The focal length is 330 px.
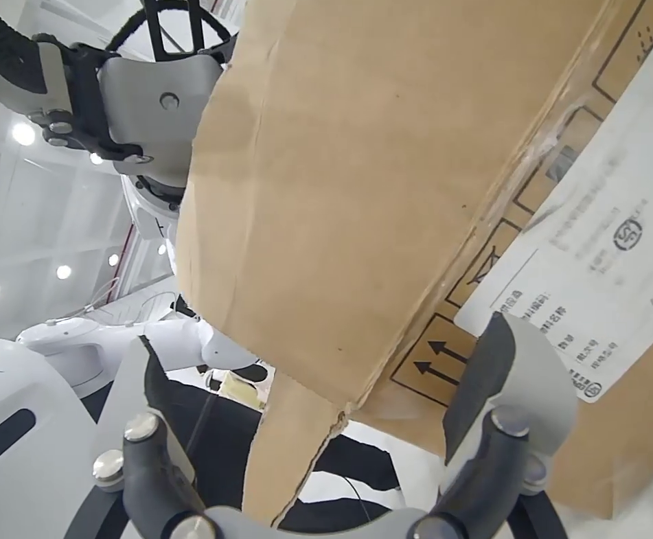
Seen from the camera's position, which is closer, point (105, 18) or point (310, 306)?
point (310, 306)

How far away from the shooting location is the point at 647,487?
148mm

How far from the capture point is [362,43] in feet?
0.397

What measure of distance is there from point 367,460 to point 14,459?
0.981 meters

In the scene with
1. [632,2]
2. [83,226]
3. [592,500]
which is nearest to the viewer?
[632,2]

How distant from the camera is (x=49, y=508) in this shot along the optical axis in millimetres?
283

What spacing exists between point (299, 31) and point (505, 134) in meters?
0.082

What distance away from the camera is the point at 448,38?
0.113 meters

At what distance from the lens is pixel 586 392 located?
0.133 m

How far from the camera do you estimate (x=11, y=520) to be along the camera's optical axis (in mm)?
255

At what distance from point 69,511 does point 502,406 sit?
1.382ft

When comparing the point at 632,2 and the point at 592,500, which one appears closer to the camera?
the point at 632,2

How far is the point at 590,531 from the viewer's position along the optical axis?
161 mm

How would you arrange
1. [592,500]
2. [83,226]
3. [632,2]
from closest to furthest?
[632,2] < [592,500] < [83,226]

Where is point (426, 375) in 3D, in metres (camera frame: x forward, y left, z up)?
(0.131, -0.040, -0.044)

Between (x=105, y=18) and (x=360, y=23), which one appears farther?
(x=105, y=18)

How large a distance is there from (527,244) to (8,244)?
584.3 centimetres

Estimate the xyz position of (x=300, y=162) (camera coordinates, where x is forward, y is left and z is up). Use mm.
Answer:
(131, 11, 40)

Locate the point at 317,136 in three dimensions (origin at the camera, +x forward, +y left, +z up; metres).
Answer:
(0.129, 0.004, 0.049)

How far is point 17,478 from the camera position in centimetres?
27.7

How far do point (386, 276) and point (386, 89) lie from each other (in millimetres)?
68

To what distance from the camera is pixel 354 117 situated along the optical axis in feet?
0.411

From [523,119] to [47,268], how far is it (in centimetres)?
624.6
